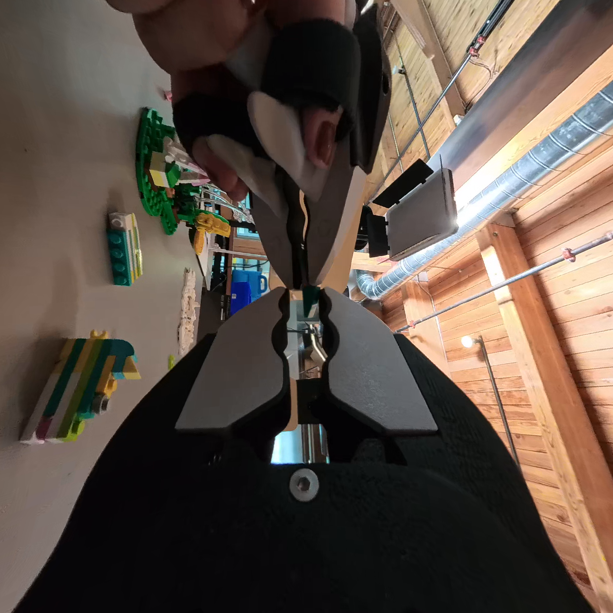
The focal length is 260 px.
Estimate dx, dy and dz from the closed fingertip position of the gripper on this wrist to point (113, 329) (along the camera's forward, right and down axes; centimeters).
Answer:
(1.0, -11.5, 2.2)

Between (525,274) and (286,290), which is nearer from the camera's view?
(286,290)

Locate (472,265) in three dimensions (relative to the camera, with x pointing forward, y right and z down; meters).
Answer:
(3.015, 1.941, -0.481)

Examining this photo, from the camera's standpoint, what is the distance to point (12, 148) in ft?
0.261

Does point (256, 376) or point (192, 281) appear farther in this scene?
point (192, 281)

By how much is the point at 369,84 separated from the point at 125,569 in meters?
0.161

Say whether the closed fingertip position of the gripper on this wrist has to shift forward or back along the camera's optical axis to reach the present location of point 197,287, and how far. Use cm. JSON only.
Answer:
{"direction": "forward", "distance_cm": 35.7}

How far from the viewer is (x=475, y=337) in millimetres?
2922

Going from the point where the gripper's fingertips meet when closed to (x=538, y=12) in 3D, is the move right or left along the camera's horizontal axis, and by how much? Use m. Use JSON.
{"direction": "right", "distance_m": 2.151}

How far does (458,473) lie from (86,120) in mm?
189

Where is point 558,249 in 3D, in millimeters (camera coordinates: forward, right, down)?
(2213, 2172, -493)

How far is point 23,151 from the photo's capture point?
84 mm

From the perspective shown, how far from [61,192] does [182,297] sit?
262 millimetres

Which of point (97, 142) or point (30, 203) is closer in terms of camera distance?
point (30, 203)

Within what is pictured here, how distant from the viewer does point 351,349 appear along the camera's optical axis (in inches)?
3.45

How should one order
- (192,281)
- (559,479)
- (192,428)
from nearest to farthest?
(192,428), (192,281), (559,479)

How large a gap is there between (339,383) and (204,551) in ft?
0.151

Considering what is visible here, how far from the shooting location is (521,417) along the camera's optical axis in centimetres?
243.1

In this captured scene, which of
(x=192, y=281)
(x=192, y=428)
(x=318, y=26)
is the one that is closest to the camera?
(x=192, y=428)

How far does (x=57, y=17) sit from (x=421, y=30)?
572 millimetres

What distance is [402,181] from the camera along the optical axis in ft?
2.737

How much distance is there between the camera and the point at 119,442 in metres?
0.061

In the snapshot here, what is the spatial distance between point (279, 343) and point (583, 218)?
3.060 m

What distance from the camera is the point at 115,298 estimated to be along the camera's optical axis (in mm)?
155

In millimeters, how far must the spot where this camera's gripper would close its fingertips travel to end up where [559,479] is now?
2816

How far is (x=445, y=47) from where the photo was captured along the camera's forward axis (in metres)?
3.572

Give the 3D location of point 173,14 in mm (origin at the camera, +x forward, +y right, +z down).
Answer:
(82, -42, -92)
